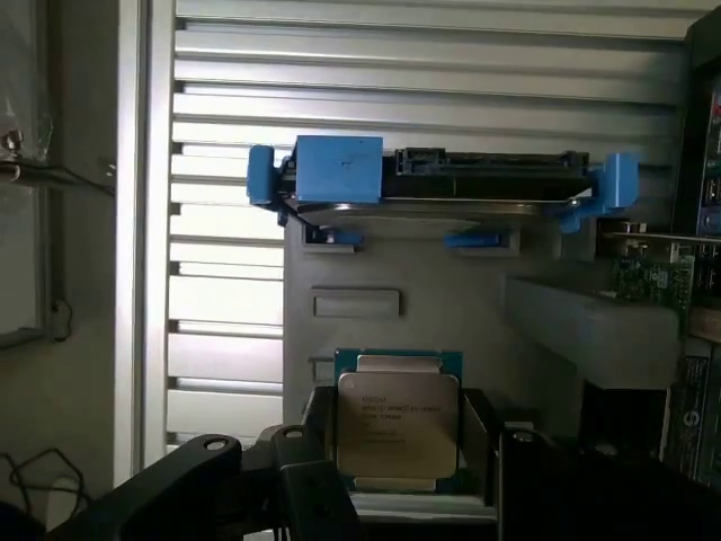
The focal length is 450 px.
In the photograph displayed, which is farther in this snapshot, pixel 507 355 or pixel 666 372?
pixel 507 355

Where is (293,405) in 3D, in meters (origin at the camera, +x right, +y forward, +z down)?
(-0.044, 0.294, 0.086)

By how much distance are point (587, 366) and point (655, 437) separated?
97 mm

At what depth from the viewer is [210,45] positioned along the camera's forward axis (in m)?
0.288

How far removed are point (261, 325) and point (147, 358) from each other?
8.4 centimetres

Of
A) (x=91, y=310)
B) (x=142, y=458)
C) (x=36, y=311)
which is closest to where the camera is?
(x=142, y=458)

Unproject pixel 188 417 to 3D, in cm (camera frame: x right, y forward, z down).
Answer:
(-11.8, 30.6, 9.8)

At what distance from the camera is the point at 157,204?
0.296 metres

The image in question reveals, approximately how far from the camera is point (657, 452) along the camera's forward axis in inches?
8.56

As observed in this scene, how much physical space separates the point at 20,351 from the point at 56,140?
555mm

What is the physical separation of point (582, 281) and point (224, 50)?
275mm

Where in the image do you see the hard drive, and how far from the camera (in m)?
(452,186), 0.138 m

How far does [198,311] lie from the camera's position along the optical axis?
300 millimetres

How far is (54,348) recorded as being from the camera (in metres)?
1.146

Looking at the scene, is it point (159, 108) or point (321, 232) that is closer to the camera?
point (321, 232)

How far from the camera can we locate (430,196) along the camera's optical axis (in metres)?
0.139

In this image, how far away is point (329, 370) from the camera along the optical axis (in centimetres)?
28.3

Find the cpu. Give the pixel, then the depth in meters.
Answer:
[395,424], 0.143 meters

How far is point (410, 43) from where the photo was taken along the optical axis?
285 mm
